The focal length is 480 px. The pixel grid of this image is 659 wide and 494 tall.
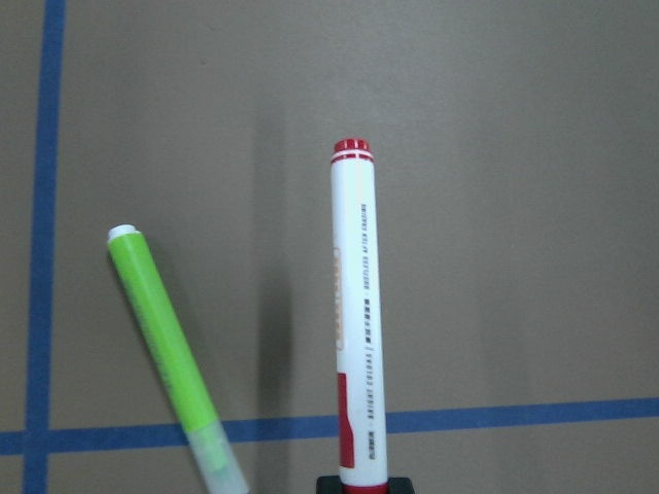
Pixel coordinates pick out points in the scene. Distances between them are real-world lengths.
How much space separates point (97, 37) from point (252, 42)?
0.259 feet

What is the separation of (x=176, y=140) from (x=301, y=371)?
13.0cm

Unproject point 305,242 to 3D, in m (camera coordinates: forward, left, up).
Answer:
(0.240, 0.012, 0.003)

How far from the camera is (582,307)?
25.7 cm

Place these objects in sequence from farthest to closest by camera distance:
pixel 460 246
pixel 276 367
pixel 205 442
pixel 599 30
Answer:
pixel 599 30 → pixel 460 246 → pixel 276 367 → pixel 205 442

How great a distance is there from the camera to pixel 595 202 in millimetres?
270

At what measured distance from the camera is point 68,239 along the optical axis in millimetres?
225

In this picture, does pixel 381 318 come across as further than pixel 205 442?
Yes

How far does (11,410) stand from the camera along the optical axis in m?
0.209

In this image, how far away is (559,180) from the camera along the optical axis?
0.269 metres

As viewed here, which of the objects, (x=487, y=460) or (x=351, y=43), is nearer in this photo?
(x=487, y=460)

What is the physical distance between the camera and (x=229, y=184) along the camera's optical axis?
0.240 metres

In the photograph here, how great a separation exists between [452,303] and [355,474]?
0.421 feet

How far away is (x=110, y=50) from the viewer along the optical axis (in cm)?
24.4

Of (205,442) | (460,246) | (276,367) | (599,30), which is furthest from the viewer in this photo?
(599,30)

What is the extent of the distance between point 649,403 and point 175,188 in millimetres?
271

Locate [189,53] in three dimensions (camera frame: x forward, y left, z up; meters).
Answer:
(0.250, 0.073, 0.103)

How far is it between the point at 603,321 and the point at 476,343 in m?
0.075

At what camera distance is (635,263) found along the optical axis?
0.267 m

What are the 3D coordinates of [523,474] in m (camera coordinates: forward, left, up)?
(0.236, -0.096, -0.112)

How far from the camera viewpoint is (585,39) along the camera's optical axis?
0.290 meters

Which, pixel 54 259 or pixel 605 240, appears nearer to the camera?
pixel 54 259

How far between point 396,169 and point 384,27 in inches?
3.32
